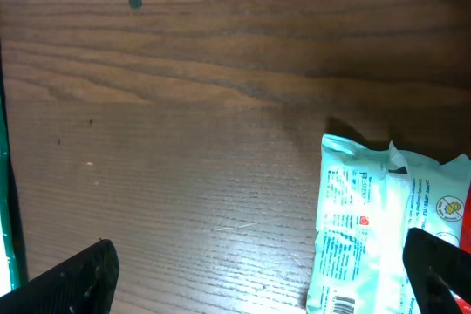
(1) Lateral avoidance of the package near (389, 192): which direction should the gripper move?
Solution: Left
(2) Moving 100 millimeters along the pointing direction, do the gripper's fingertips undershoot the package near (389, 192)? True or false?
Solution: False
